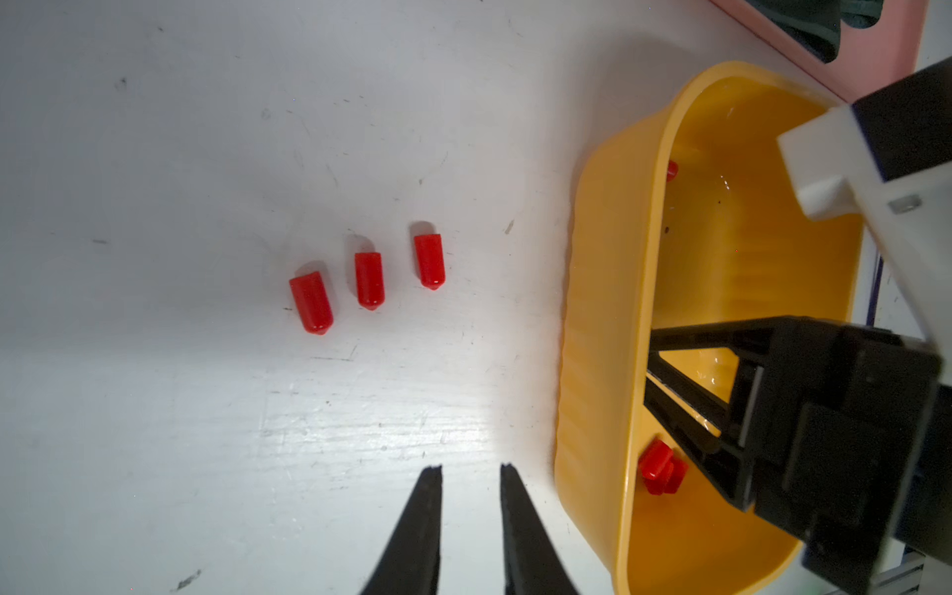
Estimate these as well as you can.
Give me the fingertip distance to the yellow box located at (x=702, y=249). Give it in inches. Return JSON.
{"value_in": 8.6}
